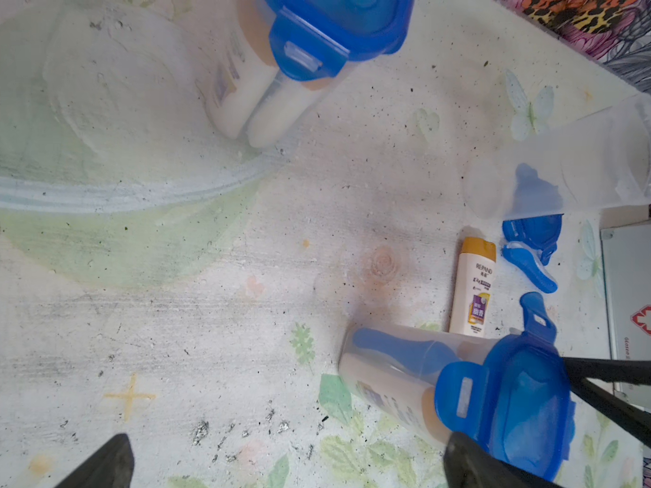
Q1. Left or right: where is the bottle at column 476, row 264 relative to the jaws?
A. right B. left
A1. A.

Q2. For the tool to point directly at the lid at column 325, row 34, does it move up or down in the camera picture?
A. up B. down
A2. A.

Q3. Which way is the lid at column 325, row 34 from the fingertips, left or right, and how far?
A3. 1.4 cm to the right.

Q4. remaining TCP advance to the lid at column 325, row 34?
A. 13.2 cm B. 6.7 cm C. 9.4 cm D. 4.8 cm
A4. C.

Q5. Tell me the along-axis distance from the gripper's tips to the bottle at column 476, row 264.
A. 12.3 cm B. 24.8 cm
A5. B.

